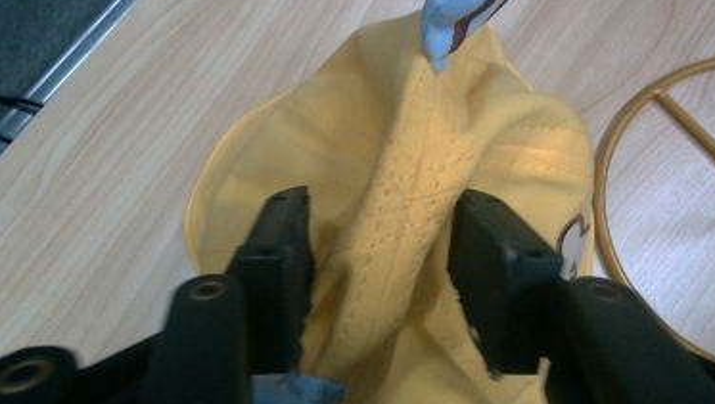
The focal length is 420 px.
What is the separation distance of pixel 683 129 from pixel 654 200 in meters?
0.040

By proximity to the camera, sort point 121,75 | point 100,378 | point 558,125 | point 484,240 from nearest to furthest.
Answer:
point 100,378 < point 484,240 < point 558,125 < point 121,75

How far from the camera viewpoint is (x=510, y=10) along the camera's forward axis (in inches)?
9.24

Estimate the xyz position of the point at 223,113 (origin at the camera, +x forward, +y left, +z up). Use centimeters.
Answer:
(24.0, 7.8, 5.1)

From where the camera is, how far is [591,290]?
0.235ft

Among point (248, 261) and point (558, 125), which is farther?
point (558, 125)

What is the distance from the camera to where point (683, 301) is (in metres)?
0.200

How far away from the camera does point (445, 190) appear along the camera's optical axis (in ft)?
0.318

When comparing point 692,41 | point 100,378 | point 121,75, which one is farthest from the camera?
point 121,75

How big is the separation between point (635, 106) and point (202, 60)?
0.784 feet

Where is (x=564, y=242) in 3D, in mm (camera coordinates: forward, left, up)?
(102, -50, -10)

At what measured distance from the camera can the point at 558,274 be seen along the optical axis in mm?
75

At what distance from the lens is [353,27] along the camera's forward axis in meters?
0.242

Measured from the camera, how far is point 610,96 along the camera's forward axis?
0.725 ft

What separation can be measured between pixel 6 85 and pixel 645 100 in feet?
4.239

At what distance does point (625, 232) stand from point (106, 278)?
10.85 inches

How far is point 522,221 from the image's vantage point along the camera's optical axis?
0.288ft

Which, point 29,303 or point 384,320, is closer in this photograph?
point 384,320

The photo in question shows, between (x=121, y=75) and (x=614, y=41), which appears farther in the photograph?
(x=121, y=75)

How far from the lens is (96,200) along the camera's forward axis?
237mm

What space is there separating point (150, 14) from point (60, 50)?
0.983m

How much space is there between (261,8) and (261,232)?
0.211m

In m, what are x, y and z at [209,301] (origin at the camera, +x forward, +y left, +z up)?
(0.068, 0.024, -0.017)
